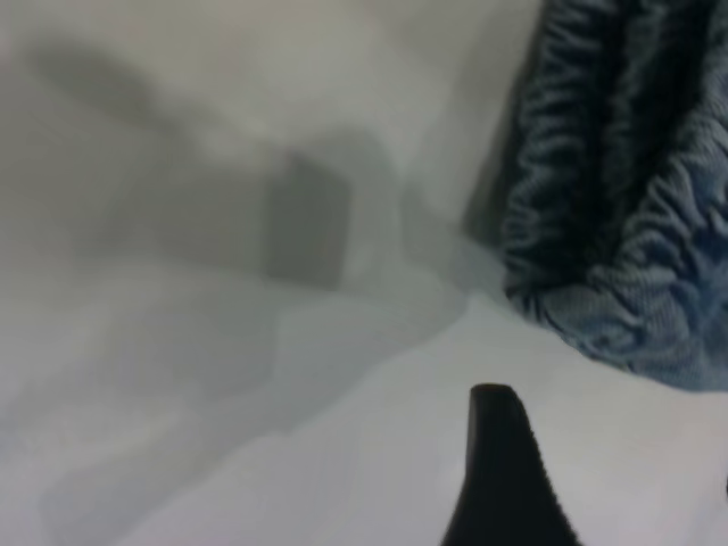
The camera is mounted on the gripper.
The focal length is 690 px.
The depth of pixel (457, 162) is 15 cm.
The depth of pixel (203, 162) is 11 cm.
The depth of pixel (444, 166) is 14 cm.
